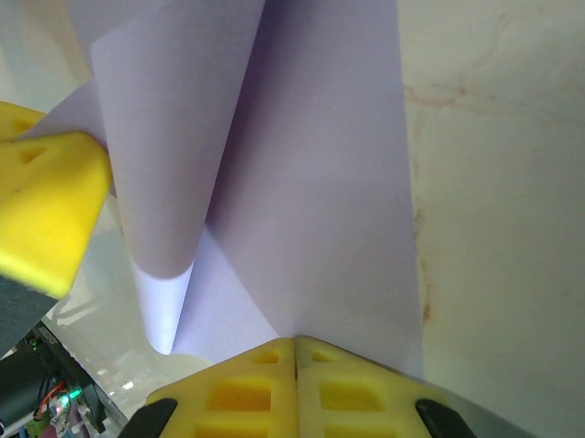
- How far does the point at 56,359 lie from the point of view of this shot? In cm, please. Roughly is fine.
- approx. 39 cm
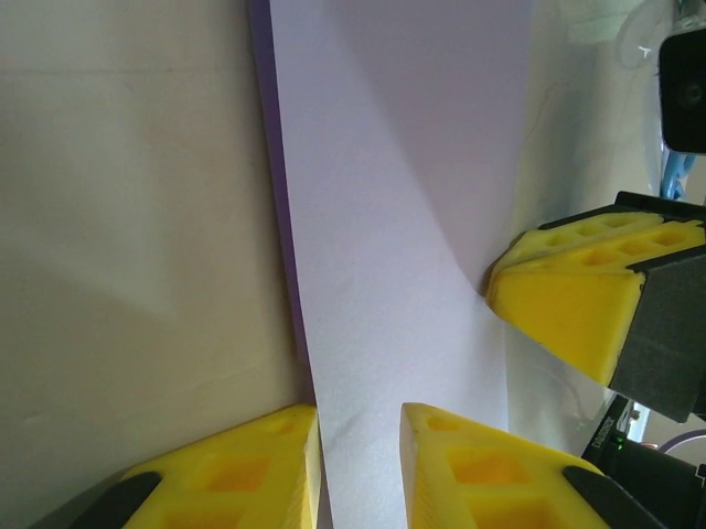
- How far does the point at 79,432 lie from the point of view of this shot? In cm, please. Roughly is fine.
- approx. 6 cm
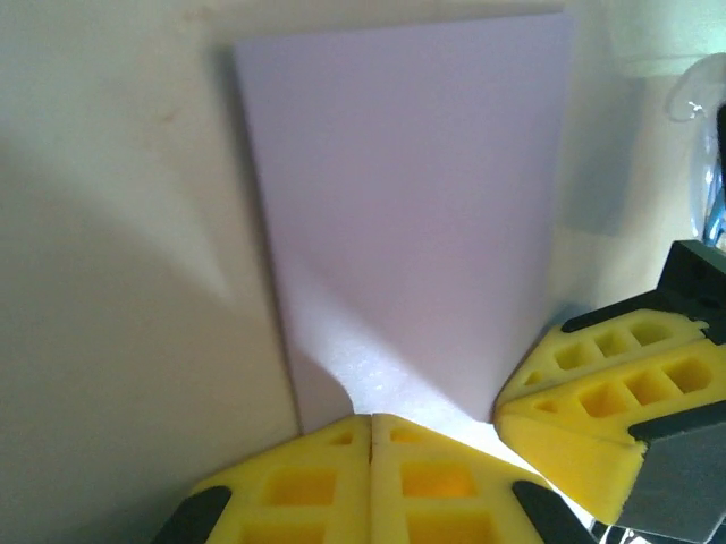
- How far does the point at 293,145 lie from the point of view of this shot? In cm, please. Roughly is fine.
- approx. 6 cm
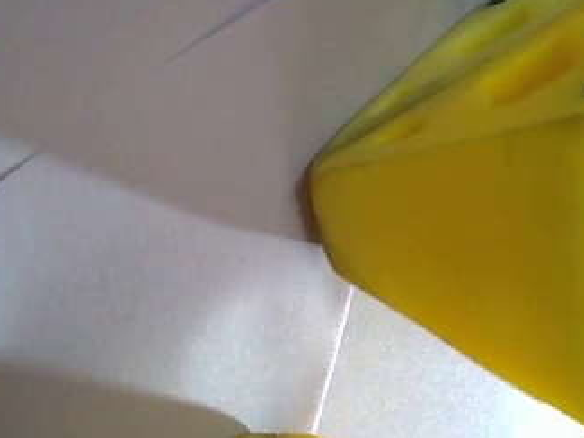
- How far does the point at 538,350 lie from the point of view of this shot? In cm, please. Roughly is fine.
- approx. 7 cm
